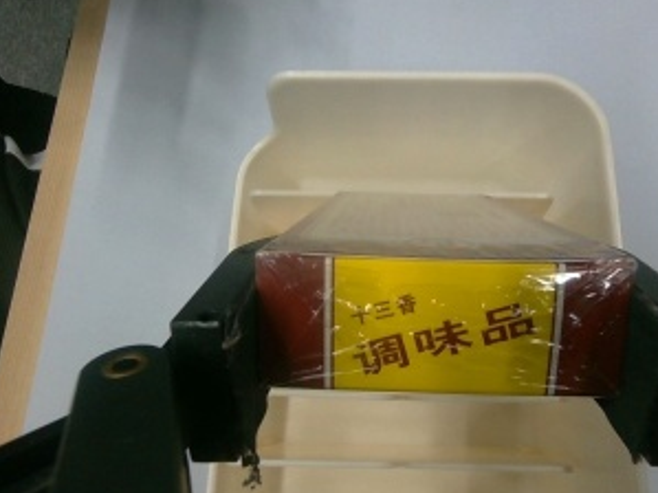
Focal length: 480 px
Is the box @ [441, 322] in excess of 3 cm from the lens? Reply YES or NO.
YES.
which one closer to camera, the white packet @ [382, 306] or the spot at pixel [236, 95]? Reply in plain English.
No white packet in view, so I can't say.
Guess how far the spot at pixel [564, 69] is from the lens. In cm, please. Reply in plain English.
The camera is 26.9 cm from the spot at pixel [564, 69].
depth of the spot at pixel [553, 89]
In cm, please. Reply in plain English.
16.6 cm.
